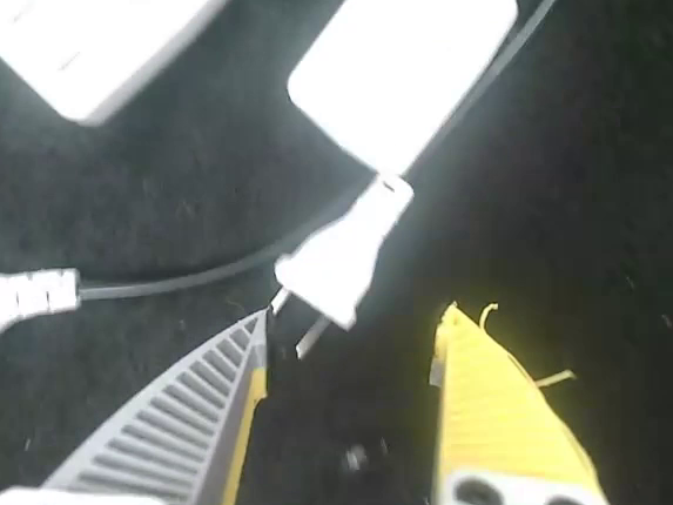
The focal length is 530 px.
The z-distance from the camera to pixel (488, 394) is 10 cm.
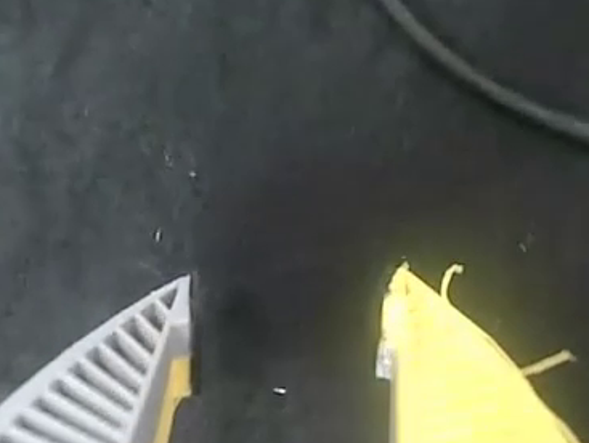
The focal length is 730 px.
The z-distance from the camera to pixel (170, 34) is 12 cm.
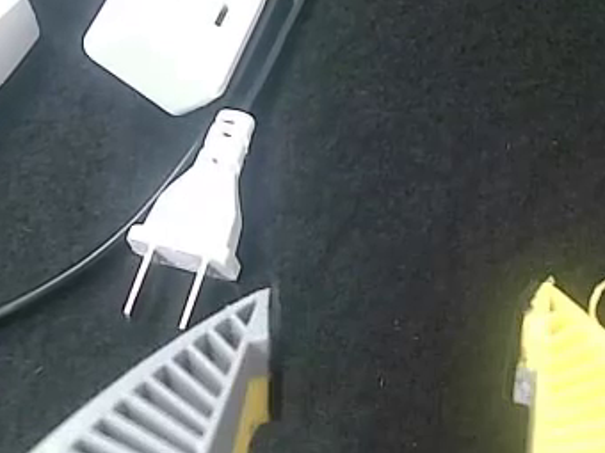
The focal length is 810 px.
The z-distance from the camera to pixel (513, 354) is 17 cm.
